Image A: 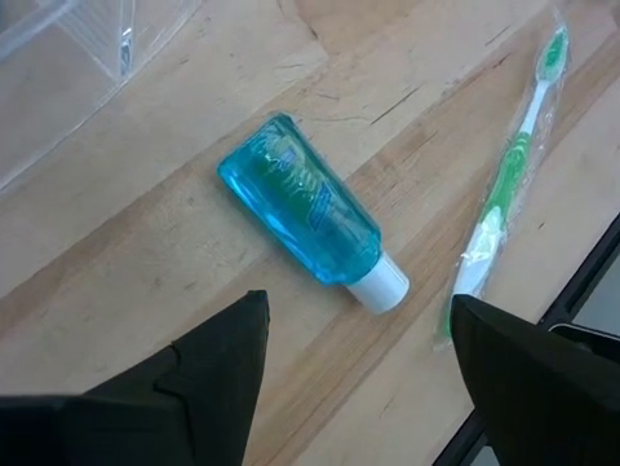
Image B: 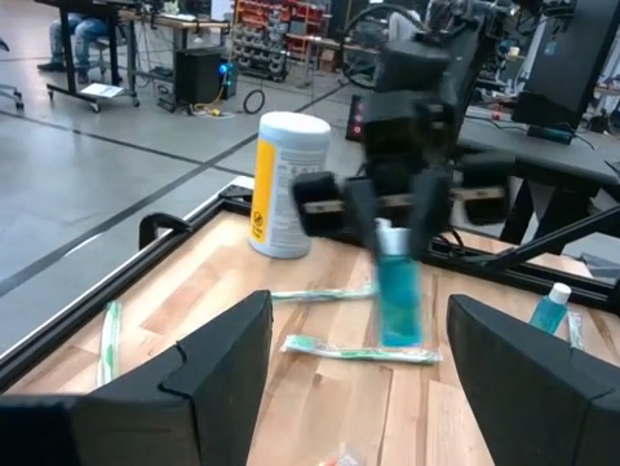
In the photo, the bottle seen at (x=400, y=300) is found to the right of the gripper.
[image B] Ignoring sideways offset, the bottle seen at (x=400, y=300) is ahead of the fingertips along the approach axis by 0.183 m.
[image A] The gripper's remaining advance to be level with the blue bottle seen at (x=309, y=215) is 0.057 m.
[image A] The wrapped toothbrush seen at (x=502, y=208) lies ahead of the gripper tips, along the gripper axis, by 0.111 m.
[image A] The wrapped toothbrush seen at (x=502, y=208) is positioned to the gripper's right.
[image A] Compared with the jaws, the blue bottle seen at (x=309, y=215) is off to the left.
